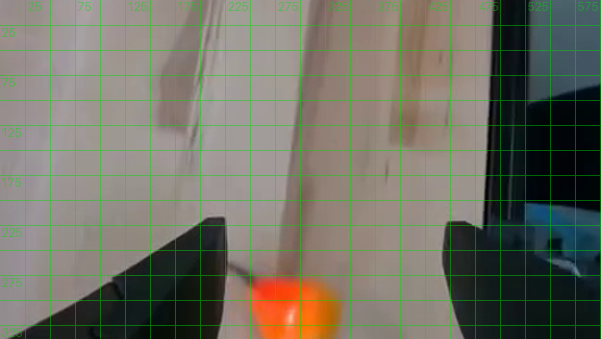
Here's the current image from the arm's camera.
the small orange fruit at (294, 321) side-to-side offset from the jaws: Left: 8 millimetres.
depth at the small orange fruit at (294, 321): 182 millimetres.
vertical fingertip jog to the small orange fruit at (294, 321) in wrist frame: Down: 61 millimetres.
